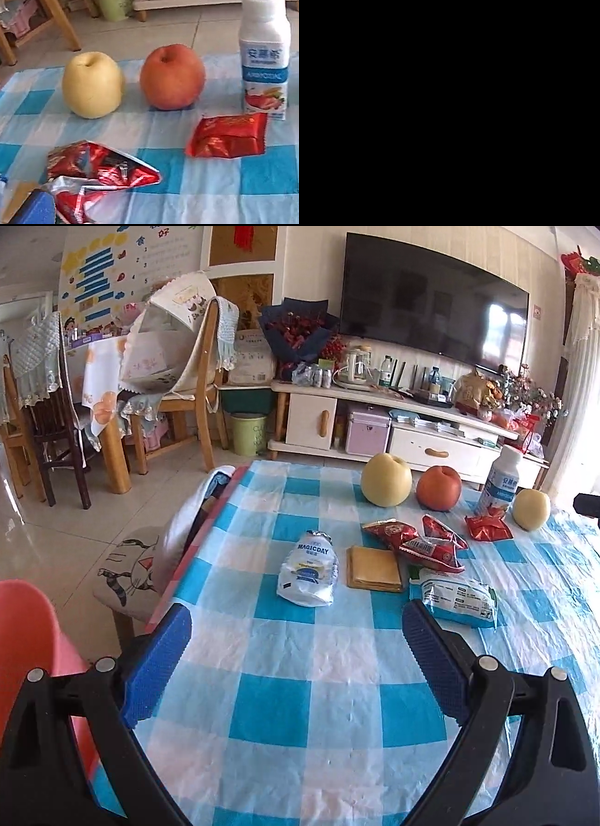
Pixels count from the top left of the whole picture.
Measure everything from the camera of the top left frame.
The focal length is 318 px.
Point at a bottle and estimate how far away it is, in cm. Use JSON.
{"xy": [264, 57], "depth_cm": 28.5}
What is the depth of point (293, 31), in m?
1.250
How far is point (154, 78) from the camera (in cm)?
34.7
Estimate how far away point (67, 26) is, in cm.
139.2
